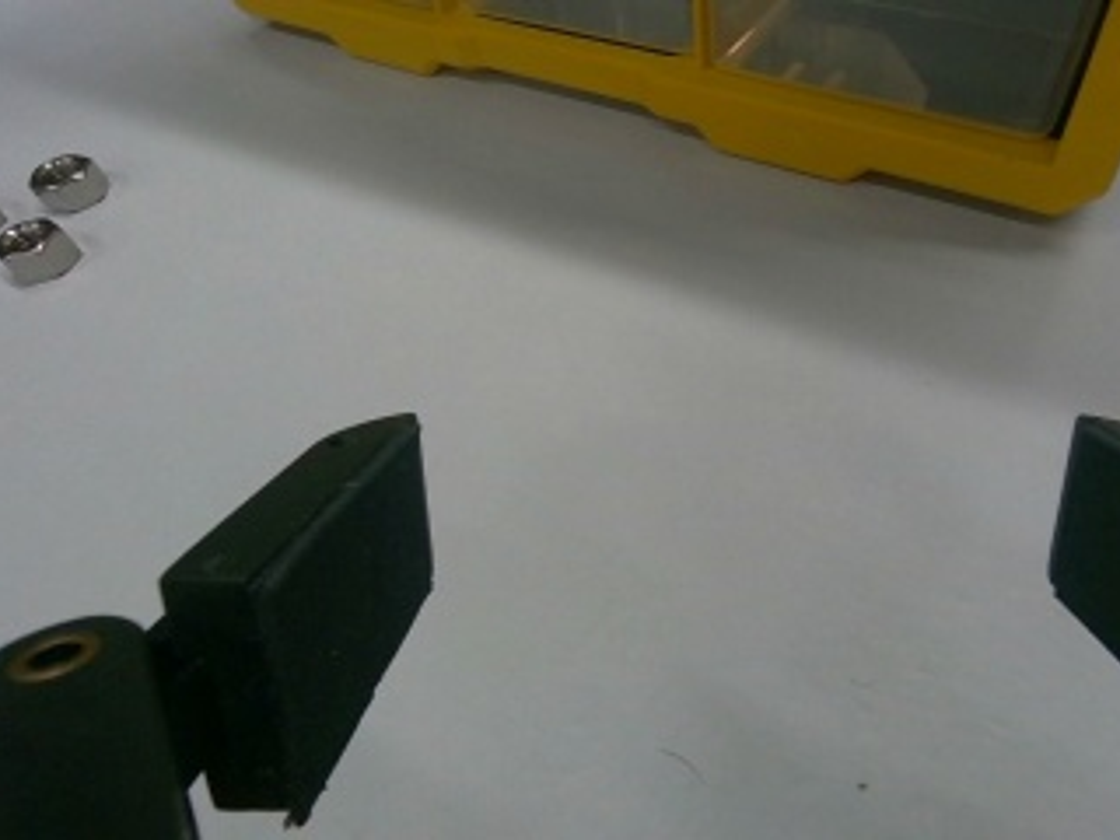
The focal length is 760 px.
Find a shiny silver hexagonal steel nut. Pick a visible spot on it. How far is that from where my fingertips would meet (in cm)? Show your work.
Where the fingertips would meet: at (727, 463), depth ≈ 11.2 cm
Shiny silver hexagonal steel nut: at (68, 180), depth ≈ 28.2 cm
Ahead = object depth − fingertip depth = 28.2 − 11.2 = 17.0 cm
Right of the fingertips ≈ -23.3 cm
Down from the fingertips ≈ -9.6 cm
Total distance = √(ahead² + right² + down²) = √(17.0² + (-23.3)² + (-9.6)²) = 30.4 cm
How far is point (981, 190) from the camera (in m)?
0.235
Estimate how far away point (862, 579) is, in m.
0.174
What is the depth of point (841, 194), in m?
0.259
